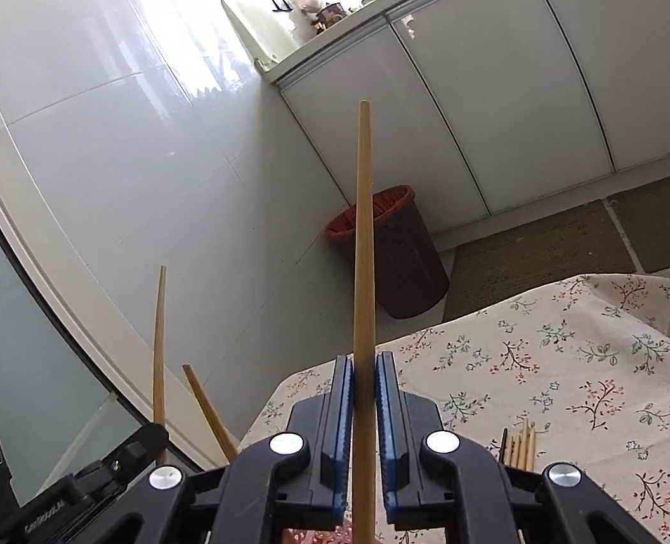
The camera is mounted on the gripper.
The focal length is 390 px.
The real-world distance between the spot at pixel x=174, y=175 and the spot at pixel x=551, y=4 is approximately 96.2 cm.
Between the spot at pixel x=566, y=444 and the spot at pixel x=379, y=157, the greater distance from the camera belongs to the spot at pixel x=379, y=157.
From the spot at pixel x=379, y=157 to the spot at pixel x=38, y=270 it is 93.8 cm.
